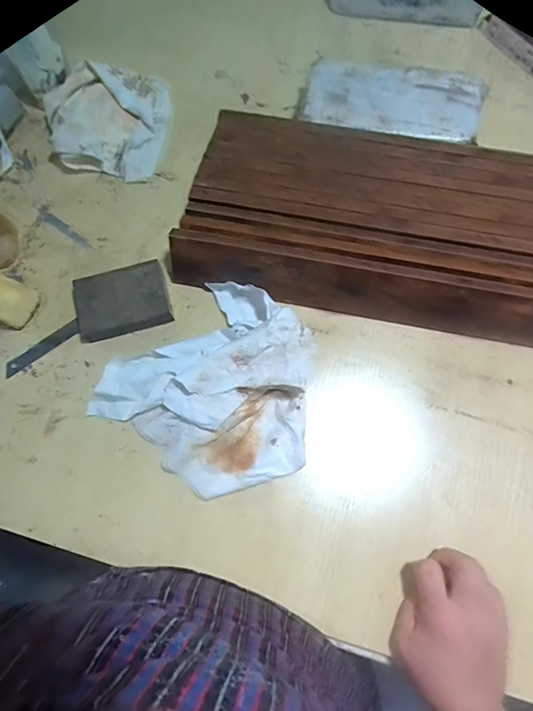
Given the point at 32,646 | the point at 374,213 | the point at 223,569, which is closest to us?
the point at 32,646

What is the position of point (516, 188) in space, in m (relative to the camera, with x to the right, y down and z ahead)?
(0.264, -0.176, 0.451)

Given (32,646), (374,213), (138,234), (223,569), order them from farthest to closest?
(138,234) > (374,213) > (223,569) > (32,646)

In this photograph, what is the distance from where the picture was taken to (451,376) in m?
0.466

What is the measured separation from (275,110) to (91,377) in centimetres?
42.4

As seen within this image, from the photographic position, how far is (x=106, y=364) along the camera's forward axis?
464 mm

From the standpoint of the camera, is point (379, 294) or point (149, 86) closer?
point (379, 294)

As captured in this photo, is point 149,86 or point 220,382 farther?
point 149,86

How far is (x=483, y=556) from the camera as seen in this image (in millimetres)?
413

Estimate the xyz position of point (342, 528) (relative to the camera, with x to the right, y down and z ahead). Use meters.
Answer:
(0.075, 0.171, 0.425)

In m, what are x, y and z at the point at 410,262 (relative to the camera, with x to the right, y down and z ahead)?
(0.151, -0.098, 0.451)

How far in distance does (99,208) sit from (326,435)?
380 millimetres

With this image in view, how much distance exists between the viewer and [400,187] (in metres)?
0.456

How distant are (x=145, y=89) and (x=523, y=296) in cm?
50.5

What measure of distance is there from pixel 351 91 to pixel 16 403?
517 mm

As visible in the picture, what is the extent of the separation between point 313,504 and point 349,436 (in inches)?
3.04

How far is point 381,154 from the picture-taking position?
469 millimetres

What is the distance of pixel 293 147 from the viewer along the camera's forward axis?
0.476 meters

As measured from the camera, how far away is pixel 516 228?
443mm

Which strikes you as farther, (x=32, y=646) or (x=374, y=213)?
(x=374, y=213)

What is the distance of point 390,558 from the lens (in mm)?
416

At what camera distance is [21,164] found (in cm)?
53.2

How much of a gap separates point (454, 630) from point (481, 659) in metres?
0.031
